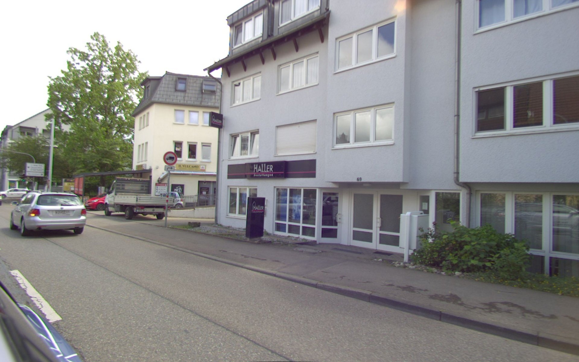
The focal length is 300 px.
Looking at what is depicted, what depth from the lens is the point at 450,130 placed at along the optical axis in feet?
27.8

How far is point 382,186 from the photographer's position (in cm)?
1049

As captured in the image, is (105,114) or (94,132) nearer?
(94,132)

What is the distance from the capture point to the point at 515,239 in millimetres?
6660

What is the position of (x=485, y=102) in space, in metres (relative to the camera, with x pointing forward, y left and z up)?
(7.61, -5.08, 1.90)

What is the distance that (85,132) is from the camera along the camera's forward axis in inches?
1453

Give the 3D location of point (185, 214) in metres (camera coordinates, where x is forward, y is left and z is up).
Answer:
(19.73, 6.50, -2.20)

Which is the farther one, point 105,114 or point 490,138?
point 105,114

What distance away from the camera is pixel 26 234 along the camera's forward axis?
9.51 m

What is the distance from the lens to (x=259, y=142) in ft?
44.9

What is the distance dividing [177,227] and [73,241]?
4.55 metres

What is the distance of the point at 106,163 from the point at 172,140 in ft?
38.7

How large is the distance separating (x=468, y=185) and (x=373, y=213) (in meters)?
3.48

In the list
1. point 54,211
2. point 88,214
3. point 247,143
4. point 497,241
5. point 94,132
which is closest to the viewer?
point 497,241

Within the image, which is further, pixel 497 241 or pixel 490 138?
pixel 490 138

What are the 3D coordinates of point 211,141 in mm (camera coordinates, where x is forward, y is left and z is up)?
(27614, 6755, 3433)

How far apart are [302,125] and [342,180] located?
316 centimetres

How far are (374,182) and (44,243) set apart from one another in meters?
10.2

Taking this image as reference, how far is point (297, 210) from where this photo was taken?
1234 centimetres

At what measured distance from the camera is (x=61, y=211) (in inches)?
381

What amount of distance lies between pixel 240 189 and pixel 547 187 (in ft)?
37.1

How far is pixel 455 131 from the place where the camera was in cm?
836

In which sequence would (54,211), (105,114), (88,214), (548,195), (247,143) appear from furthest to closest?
(105,114)
(247,143)
(88,214)
(54,211)
(548,195)
